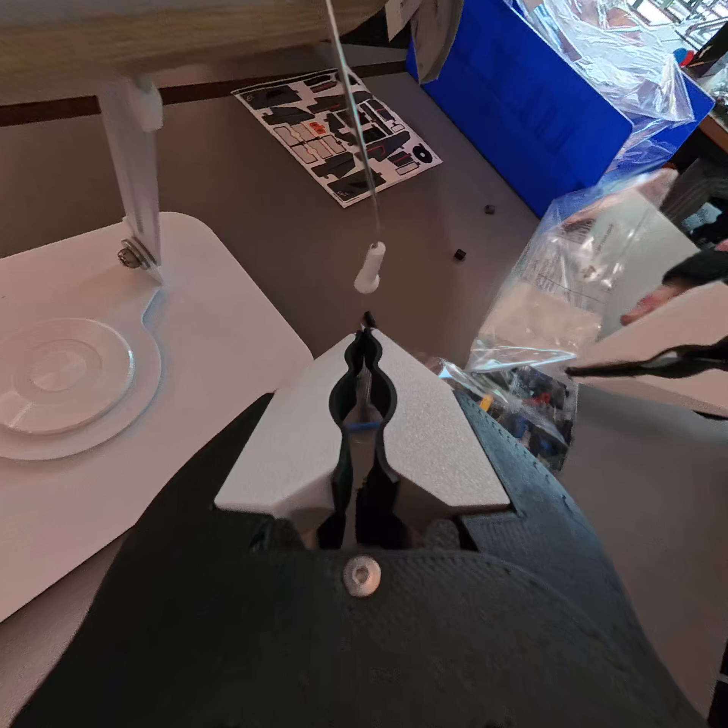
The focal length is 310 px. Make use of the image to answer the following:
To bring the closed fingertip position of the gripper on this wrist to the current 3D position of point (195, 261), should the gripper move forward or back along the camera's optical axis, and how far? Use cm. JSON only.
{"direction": "forward", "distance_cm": 5.5}

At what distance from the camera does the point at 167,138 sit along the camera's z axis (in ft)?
0.80

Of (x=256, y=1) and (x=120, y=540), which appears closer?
(x=256, y=1)

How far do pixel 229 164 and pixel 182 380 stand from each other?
188 millimetres

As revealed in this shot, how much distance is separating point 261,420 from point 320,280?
0.17 metres

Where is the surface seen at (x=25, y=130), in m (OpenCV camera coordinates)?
(-0.235, -0.162, 0.212)

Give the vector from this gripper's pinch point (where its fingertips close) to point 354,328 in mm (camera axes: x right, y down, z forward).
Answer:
(-7, -10, 73)

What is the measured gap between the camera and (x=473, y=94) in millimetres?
332

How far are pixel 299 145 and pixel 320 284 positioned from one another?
0.15 m

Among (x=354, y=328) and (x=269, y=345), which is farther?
(x=354, y=328)

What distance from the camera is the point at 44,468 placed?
14.5cm

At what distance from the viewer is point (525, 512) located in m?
0.06

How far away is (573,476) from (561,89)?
32.8cm

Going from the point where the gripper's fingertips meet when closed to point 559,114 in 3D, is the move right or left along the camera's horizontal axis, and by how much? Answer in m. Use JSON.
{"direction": "right", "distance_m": 0.178}

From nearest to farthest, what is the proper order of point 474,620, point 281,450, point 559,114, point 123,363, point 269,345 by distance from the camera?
point 474,620 < point 281,450 < point 123,363 < point 269,345 < point 559,114

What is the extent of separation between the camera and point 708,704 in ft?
0.63

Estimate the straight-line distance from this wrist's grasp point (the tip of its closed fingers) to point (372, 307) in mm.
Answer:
89

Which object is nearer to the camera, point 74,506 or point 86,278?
point 74,506

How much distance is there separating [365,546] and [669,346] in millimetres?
177

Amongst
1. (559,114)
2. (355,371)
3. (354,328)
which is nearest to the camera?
(355,371)

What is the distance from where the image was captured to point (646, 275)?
14.09 inches

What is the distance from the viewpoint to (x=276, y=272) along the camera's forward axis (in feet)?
0.74

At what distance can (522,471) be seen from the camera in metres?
0.07

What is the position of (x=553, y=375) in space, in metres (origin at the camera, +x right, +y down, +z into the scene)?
(0.140, 0.008, 0.226)

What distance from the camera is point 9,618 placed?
12.7cm

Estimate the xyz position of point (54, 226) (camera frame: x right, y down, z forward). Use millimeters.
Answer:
(-195, -86, 192)

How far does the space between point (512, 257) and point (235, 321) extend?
26.6 centimetres
